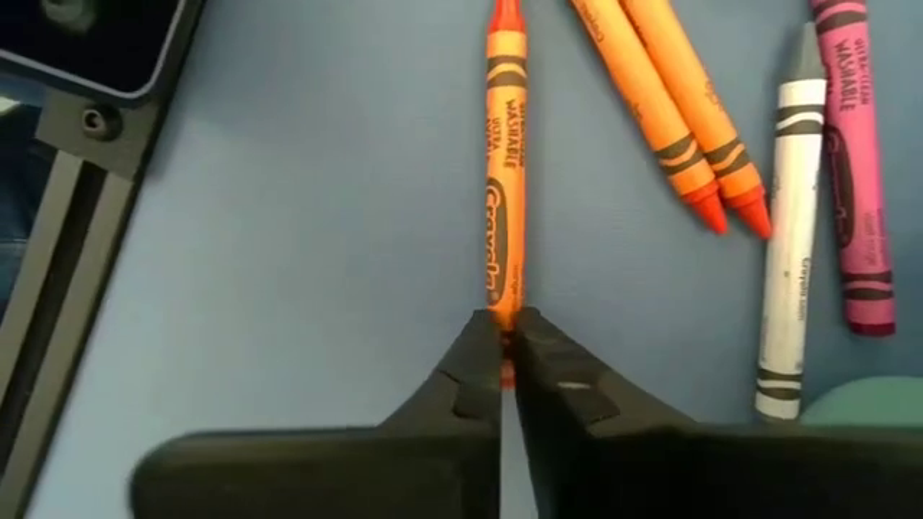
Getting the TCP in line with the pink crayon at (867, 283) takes 0.081m right and 0.013m up.
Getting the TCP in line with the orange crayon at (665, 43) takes 0.033m right and 0.064m up.
